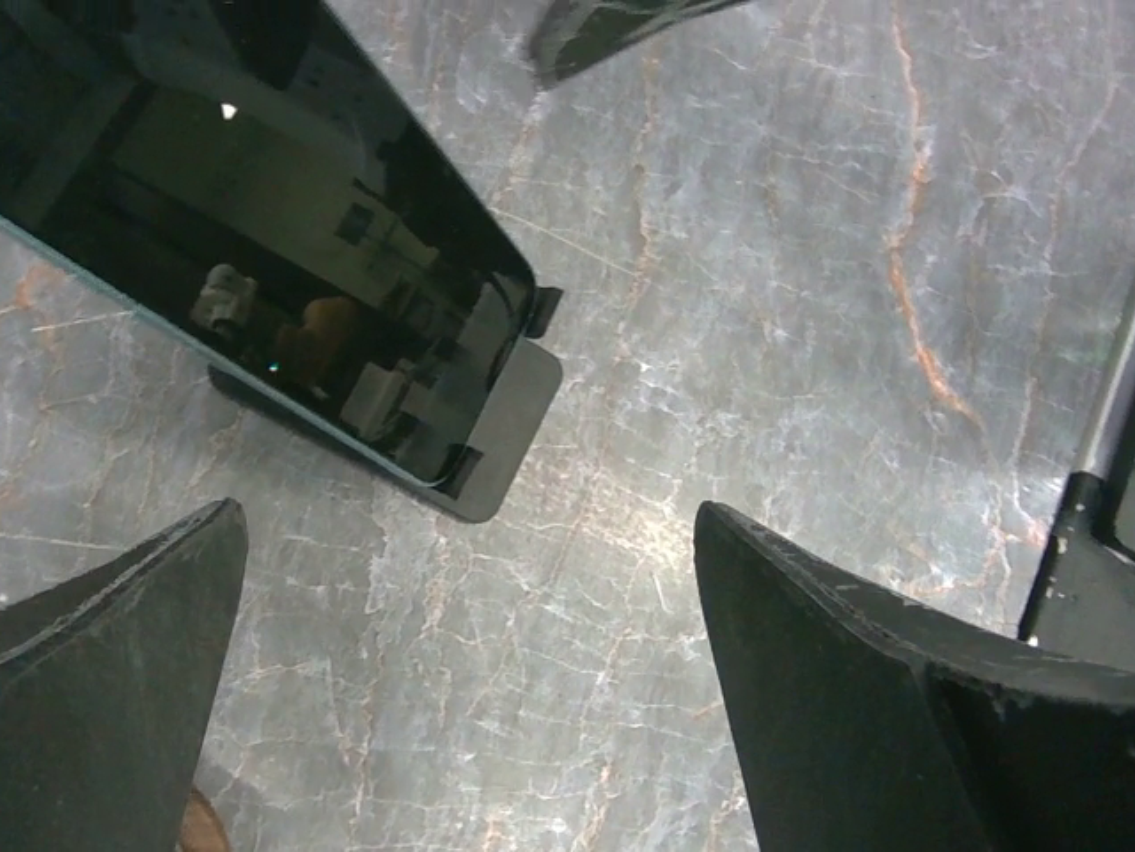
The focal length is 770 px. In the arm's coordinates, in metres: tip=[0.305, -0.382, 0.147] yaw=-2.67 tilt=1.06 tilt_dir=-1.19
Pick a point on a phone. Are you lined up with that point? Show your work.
Phone: at (180, 137)
Spot straight below the gripper: (422, 540)
Error right in the image ≈ -0.053 m
Error up in the image ≈ 0.065 m
Image right, in the arm's axes = (cos(yaw), sin(yaw)) = (cos(-2.67), sin(-2.67)) = (-0.891, -0.454)
Image up, in the arm's axes = (-sin(yaw), cos(yaw)) = (0.454, -0.891)
Move = error right × image right + error up × image up = -0.053 × (-0.891, -0.454) + 0.065 × (0.454, -0.891) = (0.077, -0.034) m
New position = tip + move = (0.305, -0.382) + (0.077, -0.034) = (0.382, -0.416) m
Length of the move = √(0.077² + (-0.034)²) = 0.084 m
Lined up (within 0.02 m)? 0.084 ≥ 0.02, so no
